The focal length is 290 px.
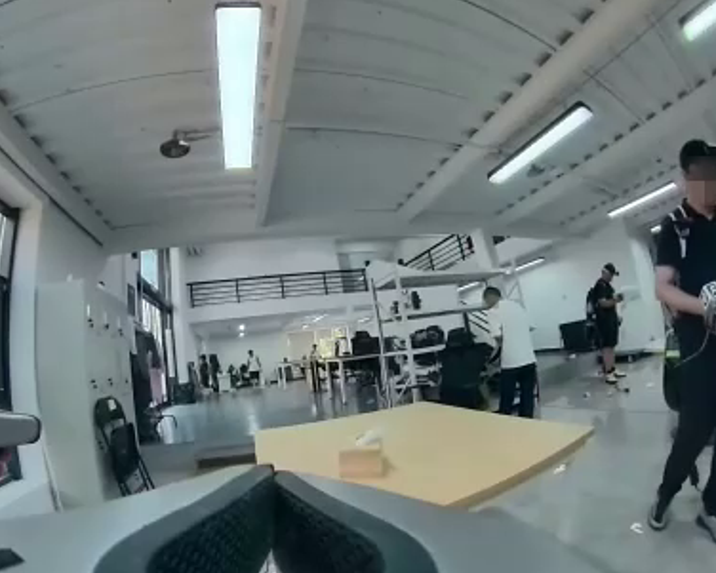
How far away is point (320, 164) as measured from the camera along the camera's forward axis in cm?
264.9

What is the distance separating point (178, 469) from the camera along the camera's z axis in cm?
210.3

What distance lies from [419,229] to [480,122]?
1715 mm

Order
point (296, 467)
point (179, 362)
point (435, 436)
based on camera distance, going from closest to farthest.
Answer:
point (296, 467)
point (435, 436)
point (179, 362)

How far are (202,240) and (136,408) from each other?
208.2 cm

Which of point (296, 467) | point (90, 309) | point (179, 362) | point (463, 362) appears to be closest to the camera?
point (296, 467)

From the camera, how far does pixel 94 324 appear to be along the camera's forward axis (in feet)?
4.814

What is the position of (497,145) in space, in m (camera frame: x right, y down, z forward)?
(1.295, -1.276, 2.541)

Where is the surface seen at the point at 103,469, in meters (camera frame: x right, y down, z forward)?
(-1.609, 1.175, 1.157)

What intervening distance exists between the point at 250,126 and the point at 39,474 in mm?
2623

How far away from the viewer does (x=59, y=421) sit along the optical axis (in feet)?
3.564

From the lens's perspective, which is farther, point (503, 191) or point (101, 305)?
point (503, 191)

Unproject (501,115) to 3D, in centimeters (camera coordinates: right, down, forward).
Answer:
(124.3, -143.4, 228.7)

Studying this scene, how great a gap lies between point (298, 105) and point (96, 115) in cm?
138.3

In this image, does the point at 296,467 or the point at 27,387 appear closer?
the point at 296,467

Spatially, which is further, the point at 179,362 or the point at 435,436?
the point at 179,362

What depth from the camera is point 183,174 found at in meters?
2.180

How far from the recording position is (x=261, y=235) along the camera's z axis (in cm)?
313.5

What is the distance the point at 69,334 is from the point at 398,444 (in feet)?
6.812

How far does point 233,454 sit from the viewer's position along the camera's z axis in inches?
86.40

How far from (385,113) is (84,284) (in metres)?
2.559

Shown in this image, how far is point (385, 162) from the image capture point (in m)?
2.833

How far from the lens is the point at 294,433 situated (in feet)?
3.904
